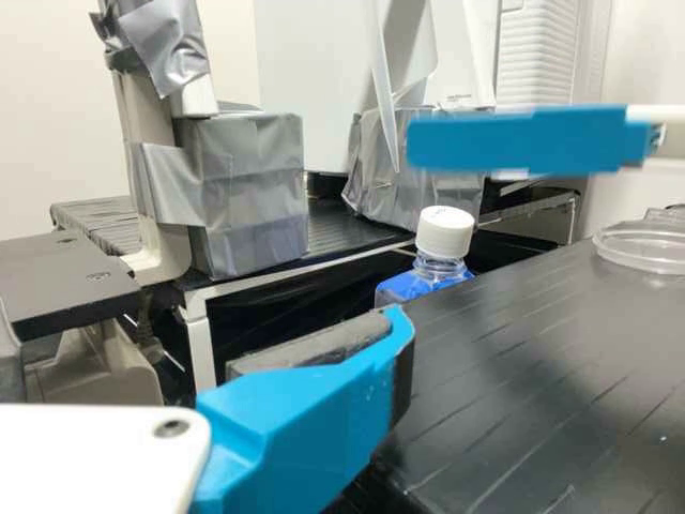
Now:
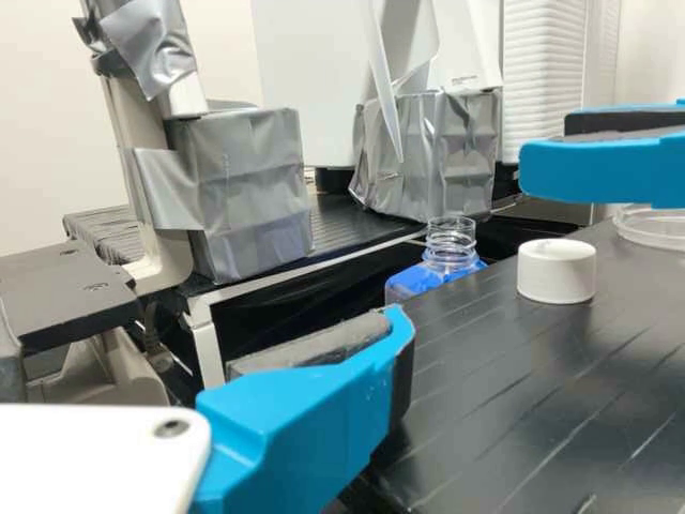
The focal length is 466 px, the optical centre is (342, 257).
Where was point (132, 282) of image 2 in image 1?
[131, 273]
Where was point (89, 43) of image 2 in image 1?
[105, 38]
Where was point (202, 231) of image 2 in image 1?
[203, 228]
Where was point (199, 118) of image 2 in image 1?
[208, 118]
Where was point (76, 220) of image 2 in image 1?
[65, 209]
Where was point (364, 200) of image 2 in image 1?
[356, 207]
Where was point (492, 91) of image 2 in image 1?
[485, 110]
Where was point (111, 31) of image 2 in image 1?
[129, 29]
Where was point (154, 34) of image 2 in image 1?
[171, 35]
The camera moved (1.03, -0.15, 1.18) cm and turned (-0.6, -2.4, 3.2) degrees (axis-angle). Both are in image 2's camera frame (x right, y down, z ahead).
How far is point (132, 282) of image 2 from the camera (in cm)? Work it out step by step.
Match in image 1: (131, 273)
Lens distortion: small
Corrected for the turn = (131, 273) rotated by (0.6, 2.4, -3.2) degrees = (155, 279)
Parallax in x = 155 - 132 = 23 px
Pixels from centre = 155 - 342 = -187 px
Depth = (focal length · move right - pixels from centre · move ahead) / parallax = (466 · 1.03 - (-187) · 1.18) / 23 = (479.98 - (-220.66)) / 23 = 700.64 / 23 = 30.5 cm
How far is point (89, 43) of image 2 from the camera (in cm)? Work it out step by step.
Match in image 1: (105, 38)
Lens distortion: small
Corrected for the turn = (105, 38) rotated by (0.6, 2.4, -3.2) degrees = (116, 49)
Parallax in x = 116 - 89 = 27 px
Pixels from centre = 116 - 342 = -226 px
Depth = (focal length · move right - pixels from centre · move ahead) / parallax = (466 · 1.03 - (-226) · 1.18) / 27 = (479.98 - (-266.68)) / 27 = 746.66 / 27 = 27.7 cm
